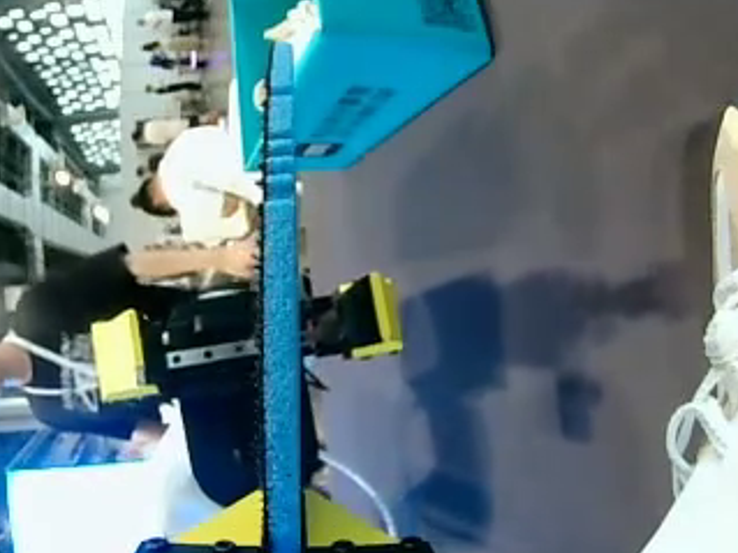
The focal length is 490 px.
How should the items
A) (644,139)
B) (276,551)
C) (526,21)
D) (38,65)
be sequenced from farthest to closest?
(38,65)
(526,21)
(644,139)
(276,551)

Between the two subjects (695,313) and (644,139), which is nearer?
(695,313)

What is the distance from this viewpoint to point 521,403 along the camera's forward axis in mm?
362

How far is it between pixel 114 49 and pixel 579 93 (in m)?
8.06

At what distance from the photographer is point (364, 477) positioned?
27.79 inches

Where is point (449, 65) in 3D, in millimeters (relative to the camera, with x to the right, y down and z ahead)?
(69, -168, 362)

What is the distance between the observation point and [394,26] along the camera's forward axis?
314 mm

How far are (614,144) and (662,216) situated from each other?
53 millimetres

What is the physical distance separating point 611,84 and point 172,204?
2.33 meters

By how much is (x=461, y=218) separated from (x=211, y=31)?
6926 mm

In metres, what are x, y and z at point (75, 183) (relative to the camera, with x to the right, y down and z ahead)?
(-4.812, -1.651, 6.954)

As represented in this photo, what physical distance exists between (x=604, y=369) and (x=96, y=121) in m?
8.33

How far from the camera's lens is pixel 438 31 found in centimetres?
32.8

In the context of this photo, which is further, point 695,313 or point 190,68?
point 190,68

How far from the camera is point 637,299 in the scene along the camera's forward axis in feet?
0.84

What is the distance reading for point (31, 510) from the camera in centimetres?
139.3

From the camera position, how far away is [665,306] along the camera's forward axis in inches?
9.31

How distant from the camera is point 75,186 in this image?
6.96 m

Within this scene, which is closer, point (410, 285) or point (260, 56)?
point (410, 285)

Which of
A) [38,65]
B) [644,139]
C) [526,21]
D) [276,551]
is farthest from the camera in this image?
[38,65]

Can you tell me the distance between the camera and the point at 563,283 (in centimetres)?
31.5

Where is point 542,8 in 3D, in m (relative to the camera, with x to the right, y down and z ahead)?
(0.127, -0.186, 0.288)

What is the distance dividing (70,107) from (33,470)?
7.46 meters
